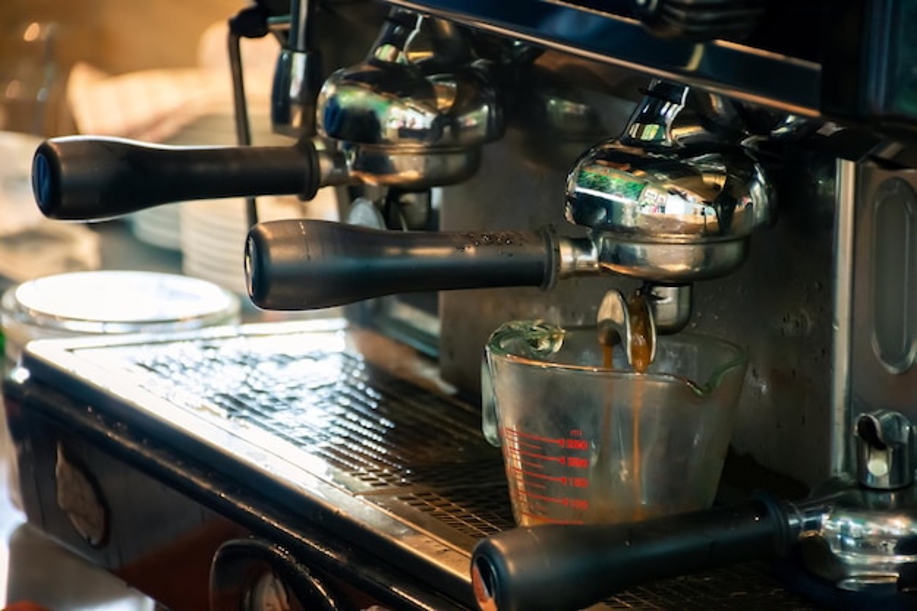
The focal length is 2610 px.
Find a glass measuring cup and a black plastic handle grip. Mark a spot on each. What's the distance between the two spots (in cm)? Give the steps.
Glass measuring cup: pixel (608, 424), depth ≈ 99.4 cm
Black plastic handle grip: pixel (383, 261), depth ≈ 97.5 cm
Offset across the image ≈ 10.5 cm
Depth offset = 99.4 − 97.5 = 1.9 cm
Distance = √(offset across the image² + depth offset²) = √(10.5² + 1.9²) = 10.7 cm
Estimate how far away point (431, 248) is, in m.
0.984
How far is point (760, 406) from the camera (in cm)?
108.2
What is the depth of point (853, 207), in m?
1.004
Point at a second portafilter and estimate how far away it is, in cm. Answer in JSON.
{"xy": [611, 191], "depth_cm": 96.5}
